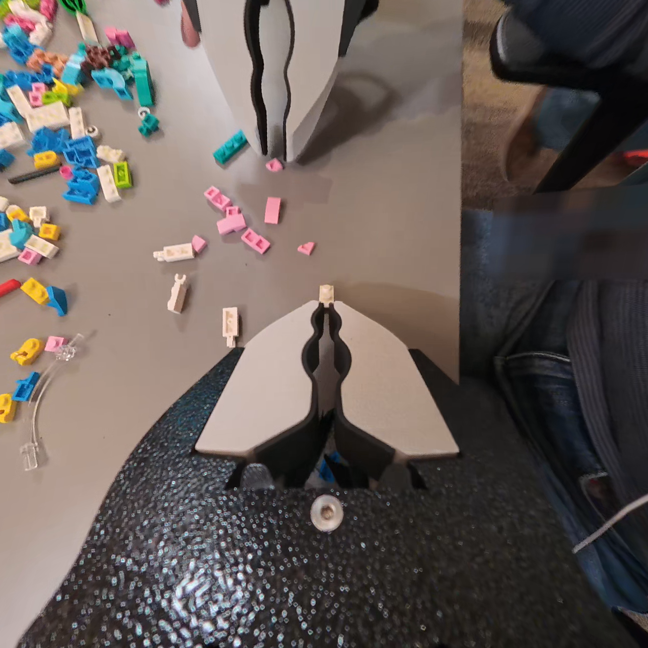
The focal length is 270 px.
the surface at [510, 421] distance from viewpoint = 25.5cm
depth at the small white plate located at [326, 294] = 14.8cm
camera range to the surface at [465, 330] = 28.9cm
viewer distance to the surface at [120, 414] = 14.4cm
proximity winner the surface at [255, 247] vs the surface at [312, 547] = the surface at [312, 547]
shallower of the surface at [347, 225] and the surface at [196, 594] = the surface at [196, 594]
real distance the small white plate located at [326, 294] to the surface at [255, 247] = 5.4cm
